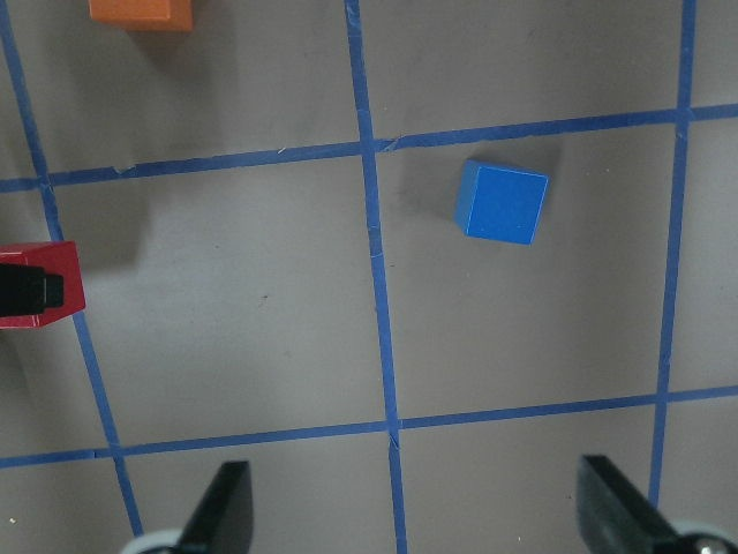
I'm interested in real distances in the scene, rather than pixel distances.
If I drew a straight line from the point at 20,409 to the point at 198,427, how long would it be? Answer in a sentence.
The point at 198,427 lies at a distance from the point at 20,409 of about 152 mm.
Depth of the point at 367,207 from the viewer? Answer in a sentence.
The photo places the point at 367,207 at a depth of 412 mm.
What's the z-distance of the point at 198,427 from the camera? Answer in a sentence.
The range from the camera to the point at 198,427 is 466 mm.
